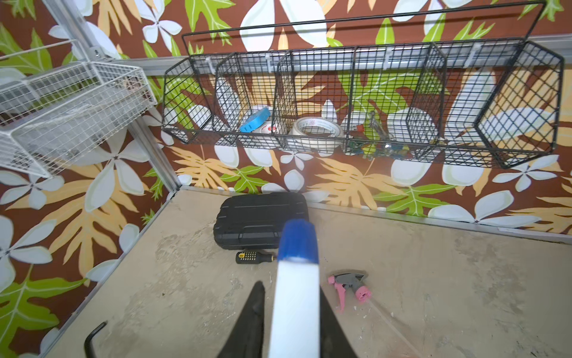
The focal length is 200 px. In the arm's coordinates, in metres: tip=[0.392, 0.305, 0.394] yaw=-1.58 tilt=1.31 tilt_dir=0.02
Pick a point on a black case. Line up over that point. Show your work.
Black case: at (253, 217)
Spot straight below the gripper: (286, 293)
Error right in the picture ~ -0.121 m
Error up in the picture ~ 0.296 m
Picture right, in the arm's axes = (cos(yaw), sin(yaw)) = (cos(-1.58), sin(-1.58)) = (-0.009, -1.000)
Picture up, in the arm's axes = (-sin(yaw), cos(yaw)) = (1.000, -0.009)
Move = error right * picture right + error up * picture up = -0.121 * (-0.009, -1.000) + 0.296 * (1.000, -0.009) = (0.297, 0.118) m
Target = tip + move = (0.392, 0.305) + (0.297, 0.118) = (0.689, 0.423) m
Length of the move = sqrt(0.297**2 + 0.118**2) = 0.320 m
Lined up before the move (within 0.02 m)? 0.320 >= 0.02, so no
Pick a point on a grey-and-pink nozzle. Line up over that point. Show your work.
Grey-and-pink nozzle: at (348, 280)
Spot straight below the gripper: (286, 293)
Error right in the picture ~ 0.103 m
Error up in the picture ~ 0.158 m
Picture right, in the arm's axes = (cos(yaw), sin(yaw)) = (cos(-1.58), sin(-1.58)) = (-0.009, -1.000)
Picture up, in the arm's axes = (-sin(yaw), cos(yaw)) = (1.000, -0.009)
Move = error right * picture right + error up * picture up = 0.103 * (-0.009, -1.000) + 0.158 * (1.000, -0.009) = (0.157, -0.104) m
Target = tip + move = (0.392, 0.305) + (0.157, -0.104) = (0.549, 0.201) m
Length of the move = sqrt(0.157**2 + (-0.104)**2) = 0.188 m
Lined up before the move (within 0.02 m)? 0.188 >= 0.02, so no
